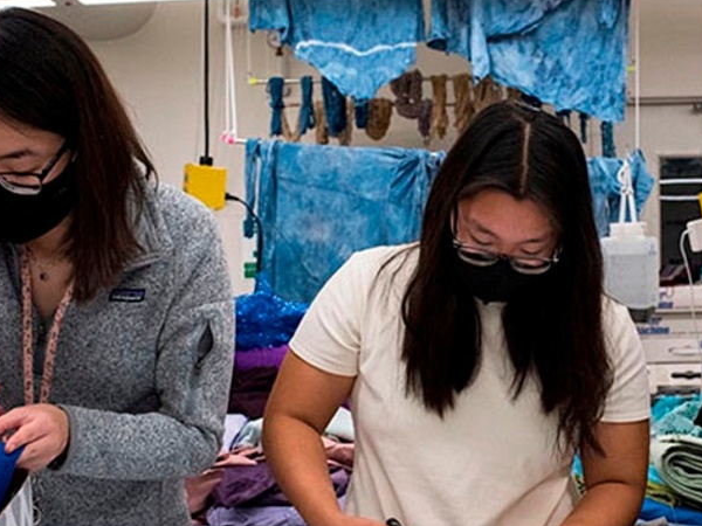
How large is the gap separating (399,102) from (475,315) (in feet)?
10.5

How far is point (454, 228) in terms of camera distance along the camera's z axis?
4.50ft

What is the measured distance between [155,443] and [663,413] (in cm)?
209

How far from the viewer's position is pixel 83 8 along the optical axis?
17.9 feet

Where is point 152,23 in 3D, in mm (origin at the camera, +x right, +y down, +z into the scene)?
(-1180, -1425, 5998)

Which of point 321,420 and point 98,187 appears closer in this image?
point 98,187

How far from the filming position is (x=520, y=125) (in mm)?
1361

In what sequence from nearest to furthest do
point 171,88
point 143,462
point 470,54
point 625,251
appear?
point 143,462 < point 625,251 < point 470,54 < point 171,88

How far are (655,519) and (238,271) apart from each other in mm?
3838

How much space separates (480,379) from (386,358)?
0.45 ft

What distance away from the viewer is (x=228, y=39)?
183 inches

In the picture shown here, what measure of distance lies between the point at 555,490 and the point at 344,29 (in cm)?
312

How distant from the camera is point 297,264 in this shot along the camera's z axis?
412 centimetres

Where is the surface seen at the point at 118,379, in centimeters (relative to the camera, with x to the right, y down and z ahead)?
(-30, 15, 129)

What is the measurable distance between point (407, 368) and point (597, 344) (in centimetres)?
27

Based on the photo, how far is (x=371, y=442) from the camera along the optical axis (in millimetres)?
1413

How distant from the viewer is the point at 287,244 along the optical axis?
13.6ft

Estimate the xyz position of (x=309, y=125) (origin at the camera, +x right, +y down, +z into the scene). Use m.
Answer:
(-0.19, -0.62, 4.50)

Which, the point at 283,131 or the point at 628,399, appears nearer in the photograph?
the point at 628,399

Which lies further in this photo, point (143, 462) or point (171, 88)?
point (171, 88)

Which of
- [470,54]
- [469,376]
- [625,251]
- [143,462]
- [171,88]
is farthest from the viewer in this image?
[171,88]

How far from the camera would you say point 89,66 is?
1206 mm

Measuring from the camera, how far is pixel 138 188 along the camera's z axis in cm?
128
